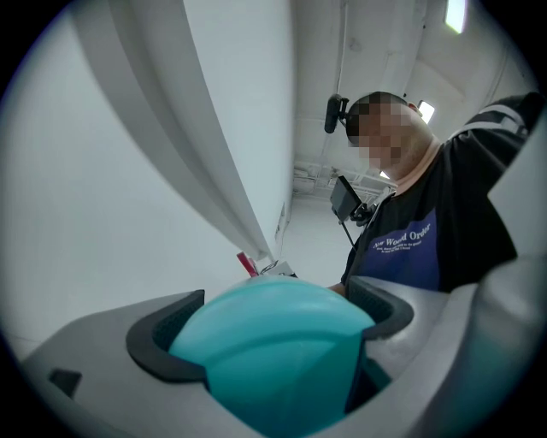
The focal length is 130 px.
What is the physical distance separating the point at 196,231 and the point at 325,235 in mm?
2391

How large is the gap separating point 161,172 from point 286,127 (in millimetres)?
1125

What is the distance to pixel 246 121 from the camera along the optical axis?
15.88 inches

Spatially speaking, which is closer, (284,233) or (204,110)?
(204,110)

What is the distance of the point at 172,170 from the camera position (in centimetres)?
33.2

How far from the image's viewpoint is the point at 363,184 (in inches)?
88.04

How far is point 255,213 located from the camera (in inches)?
28.23

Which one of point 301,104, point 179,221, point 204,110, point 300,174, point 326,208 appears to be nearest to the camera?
point 204,110

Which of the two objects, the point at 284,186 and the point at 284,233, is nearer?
the point at 284,186

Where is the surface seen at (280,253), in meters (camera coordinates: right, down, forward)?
(0.106, 0.651, 2.319)

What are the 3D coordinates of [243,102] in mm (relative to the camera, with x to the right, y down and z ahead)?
(-108, -393, 342)

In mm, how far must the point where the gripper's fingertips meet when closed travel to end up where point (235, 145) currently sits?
421

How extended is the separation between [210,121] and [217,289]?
87.3 centimetres

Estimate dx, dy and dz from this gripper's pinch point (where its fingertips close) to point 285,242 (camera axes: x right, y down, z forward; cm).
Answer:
(20.0, 41.2, 232.8)

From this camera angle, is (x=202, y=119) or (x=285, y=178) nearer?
(x=202, y=119)

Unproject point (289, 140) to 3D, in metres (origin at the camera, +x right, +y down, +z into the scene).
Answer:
(0.157, -0.854, 1.289)

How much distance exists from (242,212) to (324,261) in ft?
6.631

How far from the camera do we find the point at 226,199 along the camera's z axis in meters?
0.666

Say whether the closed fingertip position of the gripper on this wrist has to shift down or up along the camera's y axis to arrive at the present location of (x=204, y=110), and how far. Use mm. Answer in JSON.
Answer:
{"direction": "up", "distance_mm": 328}

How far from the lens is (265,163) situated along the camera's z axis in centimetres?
71.5

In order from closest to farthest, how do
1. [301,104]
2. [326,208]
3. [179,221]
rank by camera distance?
[179,221]
[301,104]
[326,208]

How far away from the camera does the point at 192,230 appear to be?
1.566ft

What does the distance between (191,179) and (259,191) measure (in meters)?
0.374

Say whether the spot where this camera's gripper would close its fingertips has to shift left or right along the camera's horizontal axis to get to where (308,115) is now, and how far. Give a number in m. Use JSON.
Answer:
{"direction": "right", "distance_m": 0.419}

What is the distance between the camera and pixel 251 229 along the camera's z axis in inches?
39.08

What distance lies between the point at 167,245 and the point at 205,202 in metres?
0.242

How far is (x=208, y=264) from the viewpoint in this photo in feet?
2.012
